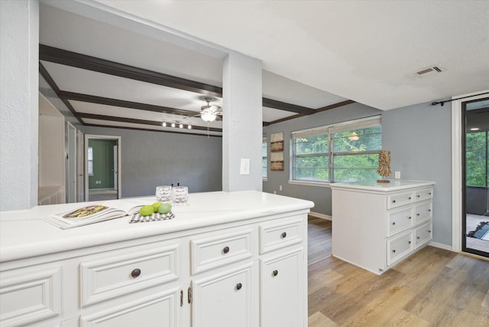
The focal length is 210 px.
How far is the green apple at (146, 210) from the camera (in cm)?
89.8
